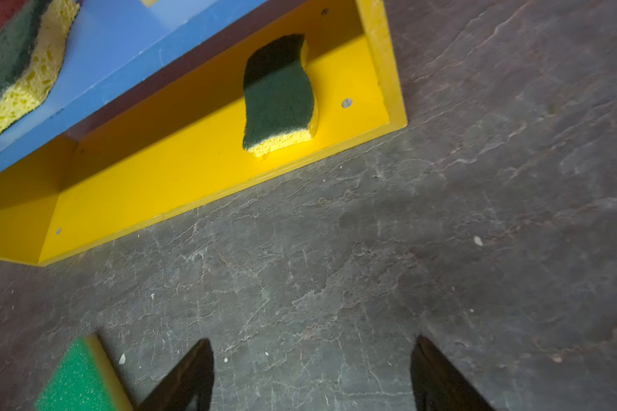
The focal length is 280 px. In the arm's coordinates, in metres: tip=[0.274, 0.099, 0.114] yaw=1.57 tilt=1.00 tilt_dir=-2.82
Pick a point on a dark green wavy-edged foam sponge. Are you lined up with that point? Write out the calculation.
Dark green wavy-edged foam sponge: pixel (278, 88)
Going straight down, the gripper lands at: (381, 353)
Gap right in the picture ≈ -0.061 m
Gap up in the picture ≈ 0.201 m
Picture right, in the arm's axes = (cos(yaw), sin(yaw)) = (cos(1.57), sin(1.57)) = (0.001, 1.000)
Picture up, in the arm's axes = (-sin(yaw), cos(yaw)) = (-1.000, 0.001)
Move = gap right × picture right + gap up × picture up = -0.061 × (0.001, 1.000) + 0.201 × (-1.000, 0.001) = (-0.201, -0.061) m
Target = tip + move = (0.274, 0.099) + (-0.201, -0.061) = (0.073, 0.038) m
Distance to move = √((-0.201)² + (-0.061)²) = 0.210 m
Lined up (within 0.02 m)? 0.210 ≥ 0.02, so no
